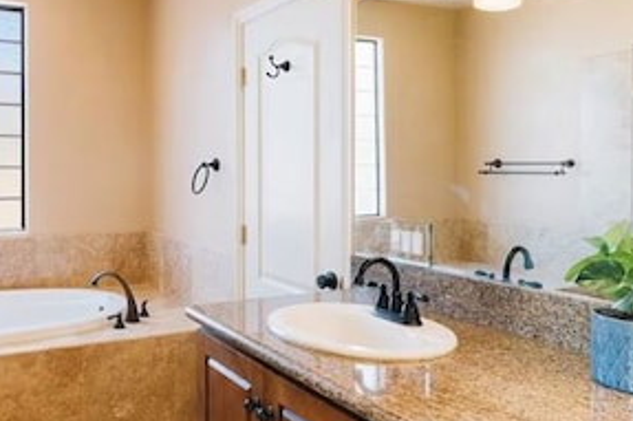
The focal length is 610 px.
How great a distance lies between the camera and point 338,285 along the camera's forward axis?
2.16 meters

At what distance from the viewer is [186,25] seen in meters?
3.41

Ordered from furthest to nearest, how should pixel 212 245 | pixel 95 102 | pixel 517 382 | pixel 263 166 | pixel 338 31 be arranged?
1. pixel 95 102
2. pixel 212 245
3. pixel 263 166
4. pixel 338 31
5. pixel 517 382

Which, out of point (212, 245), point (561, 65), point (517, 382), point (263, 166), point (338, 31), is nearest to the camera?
point (517, 382)

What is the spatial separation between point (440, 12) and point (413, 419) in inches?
48.4

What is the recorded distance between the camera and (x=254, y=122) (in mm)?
2786

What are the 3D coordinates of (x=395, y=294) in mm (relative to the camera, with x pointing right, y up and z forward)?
(192, -221, 1692)

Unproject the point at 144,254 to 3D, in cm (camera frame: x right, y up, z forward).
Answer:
(-119, -30, 398)

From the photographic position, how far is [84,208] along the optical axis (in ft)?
12.5

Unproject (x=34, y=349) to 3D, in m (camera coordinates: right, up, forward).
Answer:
(-1.23, -0.60, 2.47)

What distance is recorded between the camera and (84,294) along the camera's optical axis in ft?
11.8

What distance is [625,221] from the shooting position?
4.88ft

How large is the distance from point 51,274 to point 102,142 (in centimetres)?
93

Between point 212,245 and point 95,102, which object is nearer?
point 212,245

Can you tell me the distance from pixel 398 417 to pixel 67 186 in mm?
3242

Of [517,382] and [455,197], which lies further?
[455,197]

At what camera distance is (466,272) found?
1.78 metres

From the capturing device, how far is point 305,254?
8.08 feet

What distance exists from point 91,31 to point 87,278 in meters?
1.64

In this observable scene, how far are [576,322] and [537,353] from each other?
112 mm

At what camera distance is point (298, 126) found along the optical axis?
2.46 meters

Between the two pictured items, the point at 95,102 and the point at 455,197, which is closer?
the point at 455,197

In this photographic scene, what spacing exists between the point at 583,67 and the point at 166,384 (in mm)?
2163
